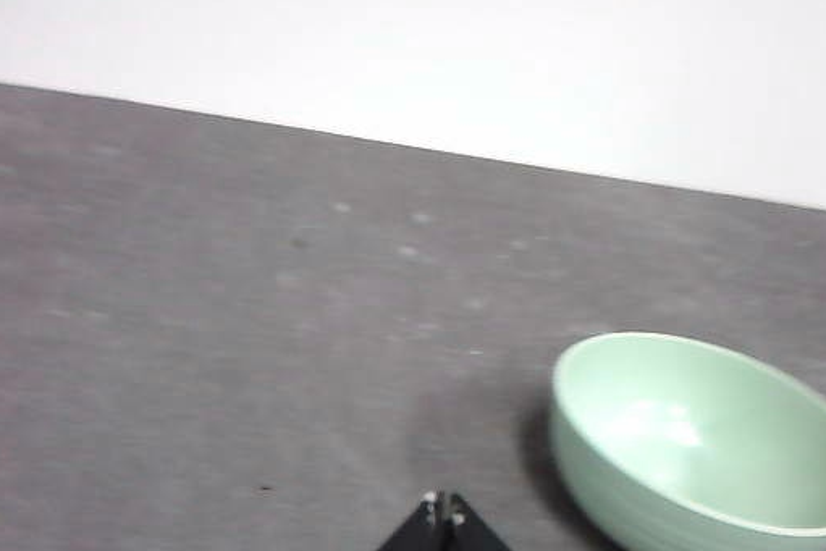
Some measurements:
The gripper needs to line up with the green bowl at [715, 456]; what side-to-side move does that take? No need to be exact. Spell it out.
Thirteen centimetres right
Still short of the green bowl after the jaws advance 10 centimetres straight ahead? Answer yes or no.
Yes
